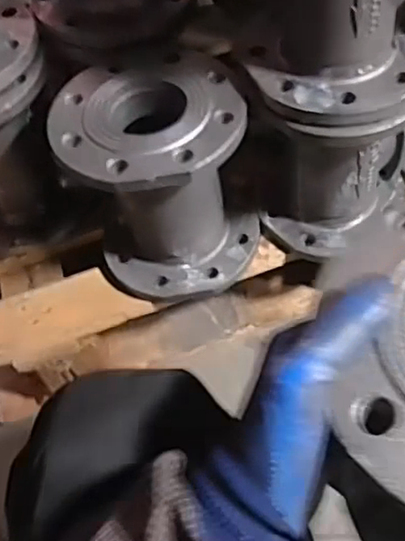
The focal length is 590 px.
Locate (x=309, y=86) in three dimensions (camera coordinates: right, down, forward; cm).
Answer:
(10.2, -17.5, 54.8)

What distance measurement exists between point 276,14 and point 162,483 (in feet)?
1.605

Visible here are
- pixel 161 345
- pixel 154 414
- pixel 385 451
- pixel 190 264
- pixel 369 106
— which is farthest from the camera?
pixel 161 345

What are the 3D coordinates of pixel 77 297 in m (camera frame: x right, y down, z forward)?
(-0.151, 0.031, 0.755)

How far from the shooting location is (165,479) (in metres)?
0.278

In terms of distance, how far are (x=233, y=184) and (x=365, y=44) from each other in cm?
34.1

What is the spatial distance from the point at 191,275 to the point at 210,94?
0.757ft

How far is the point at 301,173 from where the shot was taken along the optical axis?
0.690 metres

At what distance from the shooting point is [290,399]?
0.267m

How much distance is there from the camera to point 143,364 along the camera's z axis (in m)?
0.848

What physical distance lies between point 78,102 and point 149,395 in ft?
1.197

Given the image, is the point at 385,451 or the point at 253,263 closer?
the point at 385,451

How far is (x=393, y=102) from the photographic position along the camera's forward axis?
1.744 feet

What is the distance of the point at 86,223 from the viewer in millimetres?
841

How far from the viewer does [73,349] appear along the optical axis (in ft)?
2.471

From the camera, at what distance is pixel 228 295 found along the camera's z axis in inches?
35.18

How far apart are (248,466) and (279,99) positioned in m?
0.376

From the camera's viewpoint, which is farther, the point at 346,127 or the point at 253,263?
the point at 253,263

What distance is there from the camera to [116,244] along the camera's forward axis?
0.762 meters

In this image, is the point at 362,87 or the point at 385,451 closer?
the point at 385,451

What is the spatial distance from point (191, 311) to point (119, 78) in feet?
1.229

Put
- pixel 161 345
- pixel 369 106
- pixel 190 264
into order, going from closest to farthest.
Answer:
1. pixel 369 106
2. pixel 190 264
3. pixel 161 345

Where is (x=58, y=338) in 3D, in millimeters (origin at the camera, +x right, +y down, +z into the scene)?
(-168, 79, 735)
